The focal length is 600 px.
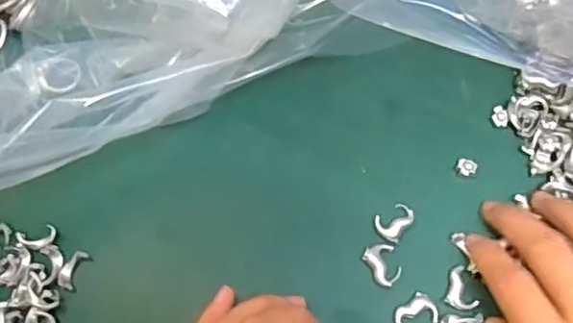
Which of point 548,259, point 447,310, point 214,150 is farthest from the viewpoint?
point 214,150

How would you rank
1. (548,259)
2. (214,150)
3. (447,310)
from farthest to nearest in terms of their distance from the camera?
(214,150) > (447,310) > (548,259)

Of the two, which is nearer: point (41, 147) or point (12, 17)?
point (41, 147)

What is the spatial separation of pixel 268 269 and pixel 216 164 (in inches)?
2.32

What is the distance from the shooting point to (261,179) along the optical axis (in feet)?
0.992

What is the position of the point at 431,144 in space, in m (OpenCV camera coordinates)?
(0.074, -0.009, 0.307)

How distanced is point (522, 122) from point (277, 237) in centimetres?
13.9

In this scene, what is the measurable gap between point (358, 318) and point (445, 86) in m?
0.130

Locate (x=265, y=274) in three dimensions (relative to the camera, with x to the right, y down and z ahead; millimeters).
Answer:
(-10, 54, 288)

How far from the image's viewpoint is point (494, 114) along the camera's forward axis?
31.2cm

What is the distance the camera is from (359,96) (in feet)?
1.036

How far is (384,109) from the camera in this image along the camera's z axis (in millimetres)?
313

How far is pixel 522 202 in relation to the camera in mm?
294

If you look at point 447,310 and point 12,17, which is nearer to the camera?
point 447,310

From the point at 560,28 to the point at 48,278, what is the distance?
280 millimetres

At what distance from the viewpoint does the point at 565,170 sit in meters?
0.297

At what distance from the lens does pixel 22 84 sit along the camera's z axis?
0.879ft

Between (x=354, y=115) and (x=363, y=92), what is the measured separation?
0.014 m

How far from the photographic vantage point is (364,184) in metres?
0.300

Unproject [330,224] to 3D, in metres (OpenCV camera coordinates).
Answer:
(0.021, 0.031, 0.294)

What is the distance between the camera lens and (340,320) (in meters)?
0.280

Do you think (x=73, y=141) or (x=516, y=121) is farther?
(x=516, y=121)

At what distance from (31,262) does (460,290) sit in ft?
0.665
